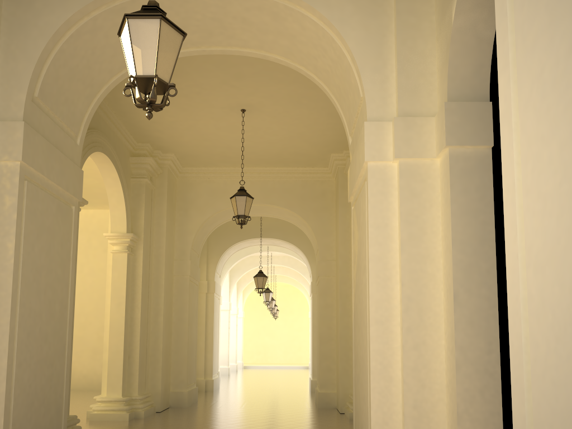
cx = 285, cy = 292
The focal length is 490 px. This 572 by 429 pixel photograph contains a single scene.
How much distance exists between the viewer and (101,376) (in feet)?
58.2

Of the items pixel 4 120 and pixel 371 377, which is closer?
pixel 371 377

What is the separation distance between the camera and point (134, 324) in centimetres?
1163

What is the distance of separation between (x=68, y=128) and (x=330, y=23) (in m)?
3.45

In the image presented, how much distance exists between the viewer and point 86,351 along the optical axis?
17814 millimetres

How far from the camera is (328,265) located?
1348cm

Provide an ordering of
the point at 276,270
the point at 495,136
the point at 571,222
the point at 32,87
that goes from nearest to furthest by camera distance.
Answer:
the point at 571,222 → the point at 495,136 → the point at 32,87 → the point at 276,270

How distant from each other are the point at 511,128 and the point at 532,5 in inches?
15.1

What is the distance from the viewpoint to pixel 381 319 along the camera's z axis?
487 centimetres

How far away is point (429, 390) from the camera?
4693mm

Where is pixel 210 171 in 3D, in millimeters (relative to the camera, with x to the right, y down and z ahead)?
(-2102, -3378, 13683)

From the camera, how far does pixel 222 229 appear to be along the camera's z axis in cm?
1826

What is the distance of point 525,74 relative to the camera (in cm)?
164

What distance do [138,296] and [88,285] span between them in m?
7.41

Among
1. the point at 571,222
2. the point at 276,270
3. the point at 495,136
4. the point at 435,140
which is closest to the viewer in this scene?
the point at 571,222

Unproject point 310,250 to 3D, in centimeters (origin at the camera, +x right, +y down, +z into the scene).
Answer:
(92, -156, 1813)

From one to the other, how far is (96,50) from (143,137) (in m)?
5.96

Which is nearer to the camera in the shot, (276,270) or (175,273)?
(175,273)

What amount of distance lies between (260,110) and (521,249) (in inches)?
372

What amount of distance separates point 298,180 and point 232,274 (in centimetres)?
1401

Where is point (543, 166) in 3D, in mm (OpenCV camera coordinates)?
(804, -395, 1528)

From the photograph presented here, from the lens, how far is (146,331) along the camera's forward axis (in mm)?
12144
